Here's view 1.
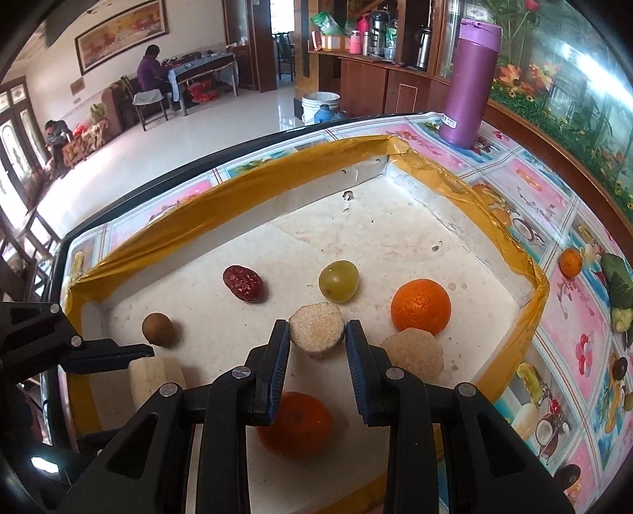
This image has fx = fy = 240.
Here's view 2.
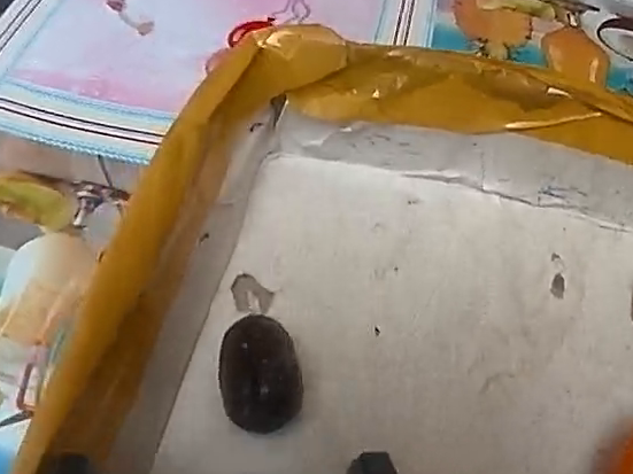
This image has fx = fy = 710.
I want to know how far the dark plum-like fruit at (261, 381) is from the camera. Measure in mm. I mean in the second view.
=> 150 millimeters
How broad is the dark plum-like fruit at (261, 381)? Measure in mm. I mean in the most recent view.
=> 18 millimeters
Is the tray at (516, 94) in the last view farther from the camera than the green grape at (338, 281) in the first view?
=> yes
